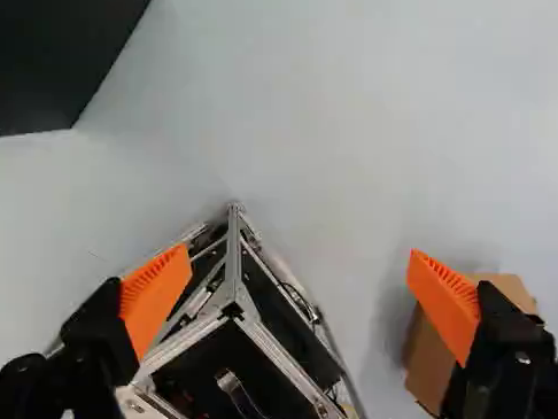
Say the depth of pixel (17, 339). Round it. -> 95 cm
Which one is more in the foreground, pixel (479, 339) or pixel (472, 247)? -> pixel (479, 339)
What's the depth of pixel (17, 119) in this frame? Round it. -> 58 cm
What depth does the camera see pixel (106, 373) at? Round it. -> 11 cm
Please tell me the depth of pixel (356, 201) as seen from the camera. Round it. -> 98 cm
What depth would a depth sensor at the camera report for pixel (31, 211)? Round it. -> 83 cm
